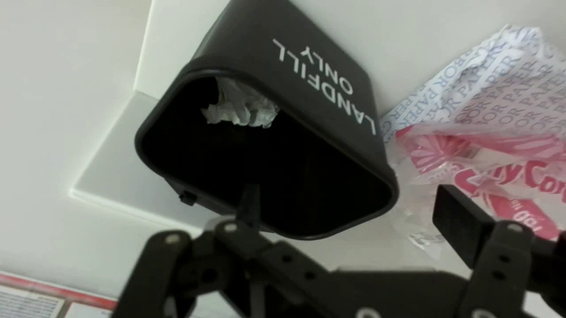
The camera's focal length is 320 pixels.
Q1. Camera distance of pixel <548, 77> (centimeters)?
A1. 29.6 cm

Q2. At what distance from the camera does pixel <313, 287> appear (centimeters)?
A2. 8.0 cm

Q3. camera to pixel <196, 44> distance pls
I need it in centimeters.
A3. 34.8 cm

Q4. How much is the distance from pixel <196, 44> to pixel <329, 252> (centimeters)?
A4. 30.8 cm

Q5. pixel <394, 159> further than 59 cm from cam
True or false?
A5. false

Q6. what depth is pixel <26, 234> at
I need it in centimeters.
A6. 28.7 cm

